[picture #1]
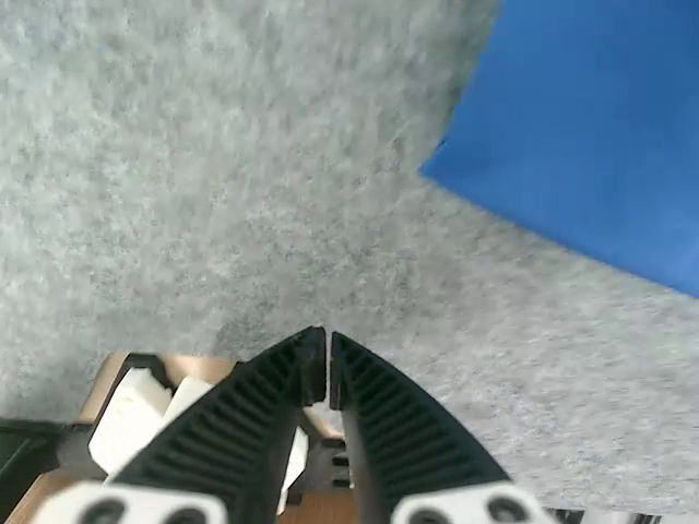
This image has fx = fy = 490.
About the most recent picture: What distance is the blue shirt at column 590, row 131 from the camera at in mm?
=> 156
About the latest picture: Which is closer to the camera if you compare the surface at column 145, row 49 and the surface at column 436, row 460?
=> surface at column 436, row 460
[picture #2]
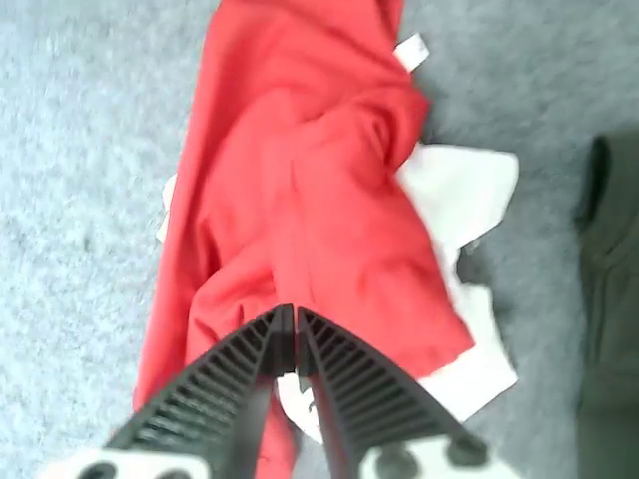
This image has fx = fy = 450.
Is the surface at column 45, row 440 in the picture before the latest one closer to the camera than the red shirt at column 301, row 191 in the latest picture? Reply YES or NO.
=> NO
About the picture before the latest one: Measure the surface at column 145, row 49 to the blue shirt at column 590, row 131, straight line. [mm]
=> 157
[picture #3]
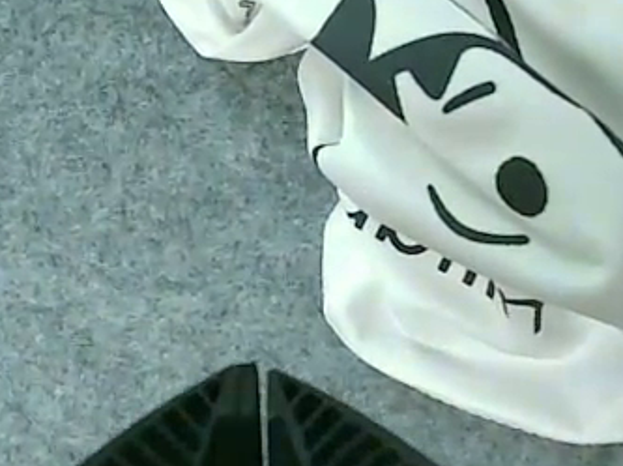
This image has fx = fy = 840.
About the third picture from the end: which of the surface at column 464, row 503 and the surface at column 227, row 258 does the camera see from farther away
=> surface at column 227, row 258
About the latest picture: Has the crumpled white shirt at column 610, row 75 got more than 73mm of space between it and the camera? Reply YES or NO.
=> YES
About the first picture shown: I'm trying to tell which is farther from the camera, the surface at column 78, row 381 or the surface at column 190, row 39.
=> surface at column 78, row 381
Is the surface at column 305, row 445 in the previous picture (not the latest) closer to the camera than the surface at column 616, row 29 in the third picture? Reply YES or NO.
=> NO
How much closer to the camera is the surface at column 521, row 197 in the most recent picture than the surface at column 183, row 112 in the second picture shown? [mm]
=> 144
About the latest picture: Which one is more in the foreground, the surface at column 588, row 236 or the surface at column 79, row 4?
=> surface at column 588, row 236
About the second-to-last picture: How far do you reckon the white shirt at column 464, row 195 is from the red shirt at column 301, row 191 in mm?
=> 87
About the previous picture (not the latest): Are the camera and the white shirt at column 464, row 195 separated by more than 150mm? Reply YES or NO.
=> YES
